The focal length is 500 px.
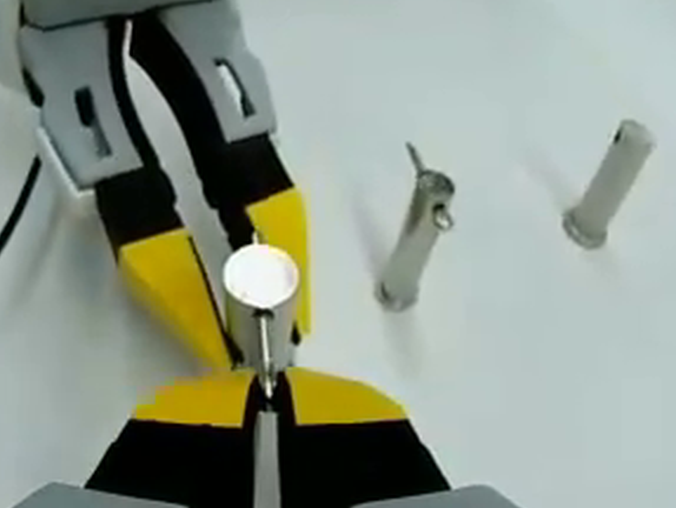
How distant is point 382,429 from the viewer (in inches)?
3.52

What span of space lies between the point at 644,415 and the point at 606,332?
0.144 feet

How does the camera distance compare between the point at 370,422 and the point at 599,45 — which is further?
the point at 599,45

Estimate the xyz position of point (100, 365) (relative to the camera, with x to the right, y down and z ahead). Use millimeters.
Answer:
(-85, 45, 168)

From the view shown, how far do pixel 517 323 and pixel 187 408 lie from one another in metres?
0.154

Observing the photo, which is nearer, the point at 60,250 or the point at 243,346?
the point at 243,346

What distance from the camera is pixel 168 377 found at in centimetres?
17.1

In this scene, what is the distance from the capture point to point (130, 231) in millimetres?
134

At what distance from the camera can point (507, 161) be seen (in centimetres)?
27.1

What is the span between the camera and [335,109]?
0.927 feet

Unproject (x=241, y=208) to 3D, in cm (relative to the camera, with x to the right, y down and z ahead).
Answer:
(-3.0, -1.4, 15.5)

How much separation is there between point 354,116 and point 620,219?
167 mm

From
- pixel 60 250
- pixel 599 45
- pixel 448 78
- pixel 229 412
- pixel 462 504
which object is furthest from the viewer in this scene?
pixel 599 45

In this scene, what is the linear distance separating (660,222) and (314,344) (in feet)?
0.712

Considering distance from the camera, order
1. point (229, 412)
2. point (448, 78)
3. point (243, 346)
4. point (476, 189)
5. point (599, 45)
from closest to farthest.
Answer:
point (229, 412) → point (243, 346) → point (476, 189) → point (448, 78) → point (599, 45)

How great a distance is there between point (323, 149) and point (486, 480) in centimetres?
17.9

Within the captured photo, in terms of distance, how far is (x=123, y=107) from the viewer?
0.486ft

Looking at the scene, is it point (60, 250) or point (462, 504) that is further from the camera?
point (60, 250)

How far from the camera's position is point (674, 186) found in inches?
10.96

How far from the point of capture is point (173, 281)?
5.37 inches

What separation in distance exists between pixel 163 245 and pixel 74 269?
82 mm

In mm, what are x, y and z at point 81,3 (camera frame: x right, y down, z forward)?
(-81, -78, 129)

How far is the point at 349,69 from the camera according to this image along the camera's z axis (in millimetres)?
312
